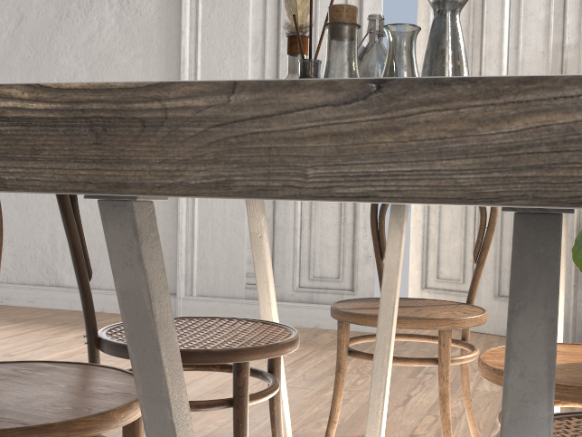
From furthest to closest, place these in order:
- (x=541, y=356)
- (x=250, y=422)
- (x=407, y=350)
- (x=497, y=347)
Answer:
(x=407, y=350)
(x=250, y=422)
(x=497, y=347)
(x=541, y=356)

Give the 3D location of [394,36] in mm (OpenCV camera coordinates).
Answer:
(169, -296, 1304)

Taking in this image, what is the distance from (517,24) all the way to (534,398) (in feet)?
13.6

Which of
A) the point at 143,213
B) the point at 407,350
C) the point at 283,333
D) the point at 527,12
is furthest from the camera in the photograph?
the point at 527,12

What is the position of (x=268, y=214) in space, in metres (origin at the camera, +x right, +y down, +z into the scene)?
(-0.13, -0.02, 4.74)

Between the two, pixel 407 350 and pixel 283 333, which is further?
pixel 407 350

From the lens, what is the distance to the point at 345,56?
3.28 feet

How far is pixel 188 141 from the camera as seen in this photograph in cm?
21

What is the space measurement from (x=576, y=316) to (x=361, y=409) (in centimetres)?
180

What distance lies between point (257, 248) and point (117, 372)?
0.76 m

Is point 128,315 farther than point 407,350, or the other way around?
point 407,350

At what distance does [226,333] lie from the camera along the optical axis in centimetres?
179

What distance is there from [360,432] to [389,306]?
88 centimetres

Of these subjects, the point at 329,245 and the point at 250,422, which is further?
the point at 329,245

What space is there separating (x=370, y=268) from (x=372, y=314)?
245cm

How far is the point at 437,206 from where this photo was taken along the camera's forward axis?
472 cm

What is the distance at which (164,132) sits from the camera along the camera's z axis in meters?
0.21

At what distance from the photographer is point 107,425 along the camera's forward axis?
1108mm

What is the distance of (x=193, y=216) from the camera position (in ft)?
15.9

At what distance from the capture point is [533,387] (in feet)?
1.89

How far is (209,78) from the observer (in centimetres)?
481

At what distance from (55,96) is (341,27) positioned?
816 millimetres

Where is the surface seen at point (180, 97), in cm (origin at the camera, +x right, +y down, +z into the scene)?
(-3, -3, 21)
